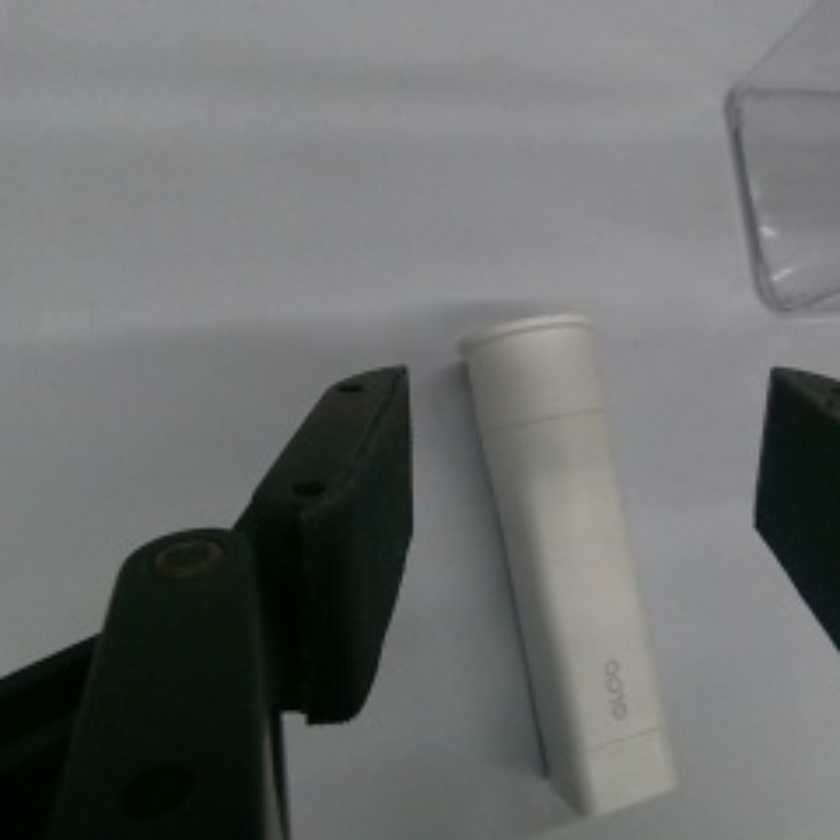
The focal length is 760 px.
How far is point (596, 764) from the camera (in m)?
0.13
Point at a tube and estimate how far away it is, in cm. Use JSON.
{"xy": [575, 565], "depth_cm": 13.7}
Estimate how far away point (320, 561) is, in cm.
7.0
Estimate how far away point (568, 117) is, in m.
0.17
